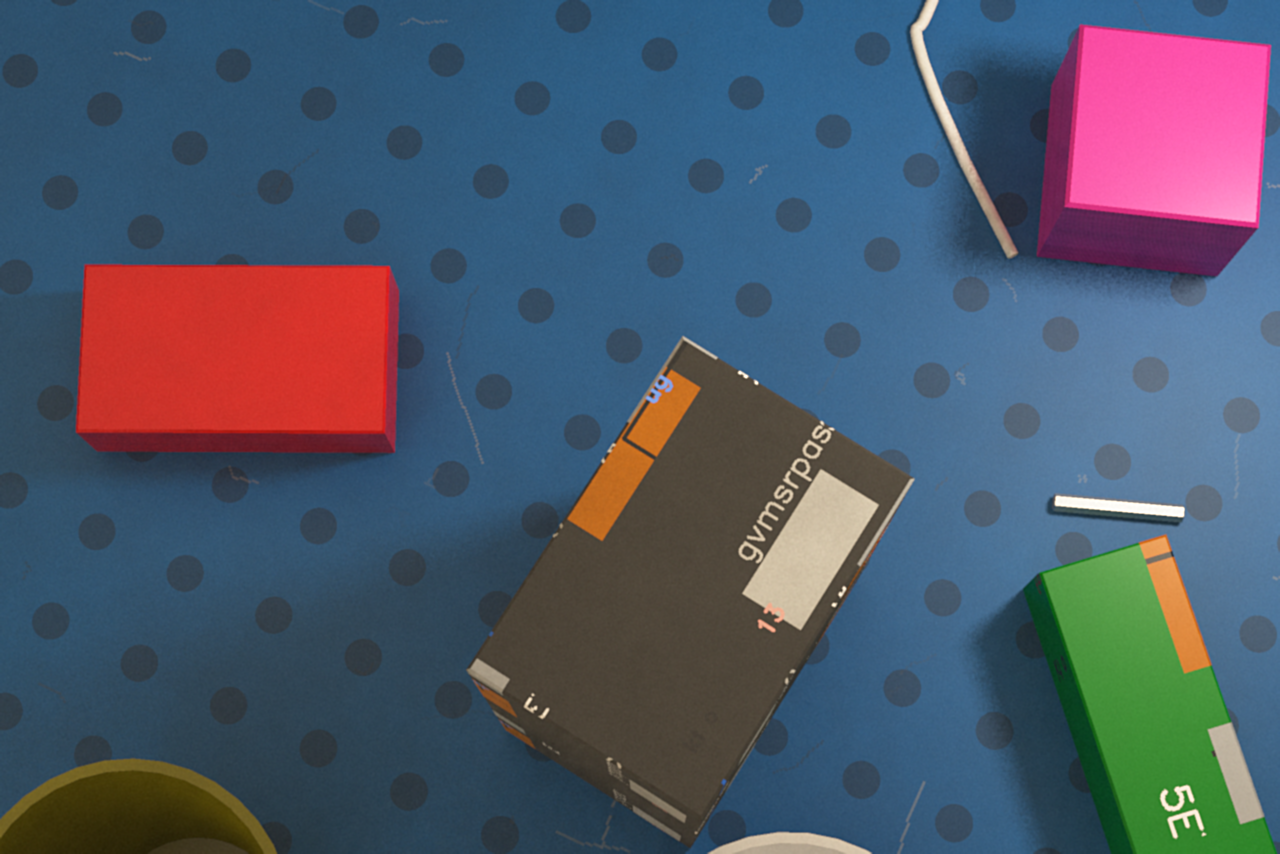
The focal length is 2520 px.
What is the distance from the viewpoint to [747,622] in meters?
0.60

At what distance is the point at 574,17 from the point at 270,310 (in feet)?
0.46

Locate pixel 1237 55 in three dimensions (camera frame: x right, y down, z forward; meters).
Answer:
(0.176, -0.110, 0.745)

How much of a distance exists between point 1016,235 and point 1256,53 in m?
0.09

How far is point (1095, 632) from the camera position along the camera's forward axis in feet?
2.40

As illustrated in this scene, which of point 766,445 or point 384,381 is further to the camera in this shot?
point 384,381

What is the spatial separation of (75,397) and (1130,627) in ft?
1.08

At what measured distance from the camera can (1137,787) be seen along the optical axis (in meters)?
0.72

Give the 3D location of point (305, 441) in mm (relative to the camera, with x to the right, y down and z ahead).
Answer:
(-101, 4, 762)

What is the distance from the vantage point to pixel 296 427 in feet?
2.46

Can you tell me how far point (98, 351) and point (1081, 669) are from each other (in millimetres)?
305

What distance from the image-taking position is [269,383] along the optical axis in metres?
0.75

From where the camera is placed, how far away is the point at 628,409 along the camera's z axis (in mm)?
782

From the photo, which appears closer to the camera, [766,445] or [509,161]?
[766,445]

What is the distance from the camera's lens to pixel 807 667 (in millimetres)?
765

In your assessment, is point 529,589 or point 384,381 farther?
point 384,381

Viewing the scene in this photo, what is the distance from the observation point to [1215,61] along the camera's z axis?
74.4 cm
